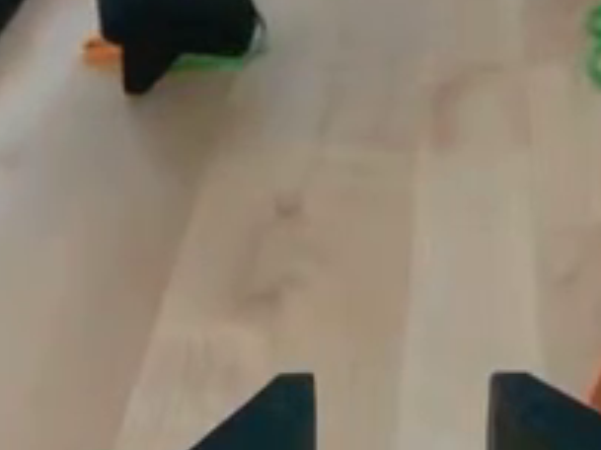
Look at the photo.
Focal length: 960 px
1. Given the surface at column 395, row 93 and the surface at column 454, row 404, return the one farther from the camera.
surface at column 395, row 93
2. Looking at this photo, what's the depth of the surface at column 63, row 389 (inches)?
13.5
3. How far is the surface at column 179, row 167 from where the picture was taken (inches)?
17.1
